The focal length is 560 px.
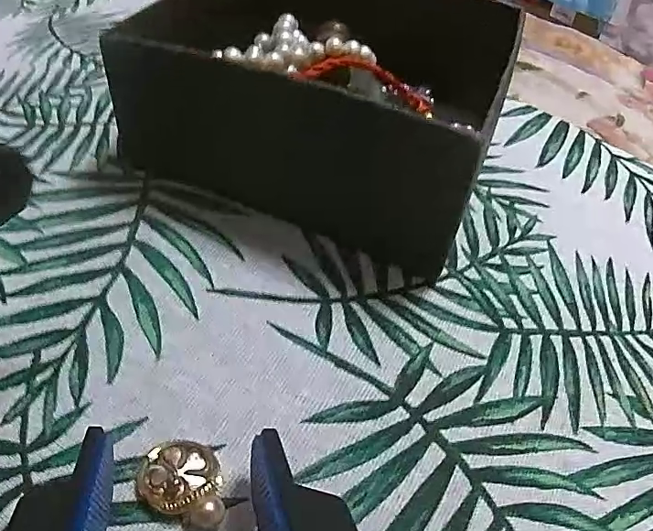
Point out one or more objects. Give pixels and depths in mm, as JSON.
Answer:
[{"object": "black open box", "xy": [276, 167], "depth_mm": 180}, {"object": "pearl", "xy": [182, 485], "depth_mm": 123}, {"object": "round table", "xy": [642, 423], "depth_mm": 157}]

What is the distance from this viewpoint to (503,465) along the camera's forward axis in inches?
5.65

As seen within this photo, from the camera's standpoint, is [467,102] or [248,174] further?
[467,102]

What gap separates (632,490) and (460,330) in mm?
75

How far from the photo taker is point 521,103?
0.913 ft

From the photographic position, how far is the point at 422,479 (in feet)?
0.454

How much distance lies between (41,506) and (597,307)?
0.603 ft

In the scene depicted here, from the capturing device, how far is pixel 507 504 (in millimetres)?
136

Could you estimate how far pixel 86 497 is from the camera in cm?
8.4

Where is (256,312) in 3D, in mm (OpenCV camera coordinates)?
(-21, 14, 168)

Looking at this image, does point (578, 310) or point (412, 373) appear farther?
point (578, 310)

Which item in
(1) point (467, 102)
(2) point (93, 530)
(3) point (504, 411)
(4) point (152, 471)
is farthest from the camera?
(1) point (467, 102)

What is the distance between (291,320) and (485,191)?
0.341ft

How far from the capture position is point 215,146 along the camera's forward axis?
0.606 feet

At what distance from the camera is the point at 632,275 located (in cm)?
20.2

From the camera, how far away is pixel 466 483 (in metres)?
0.139

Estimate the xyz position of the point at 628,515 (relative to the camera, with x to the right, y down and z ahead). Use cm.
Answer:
(9.3, 6.7, 13.6)

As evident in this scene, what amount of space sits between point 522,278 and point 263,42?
0.136 metres
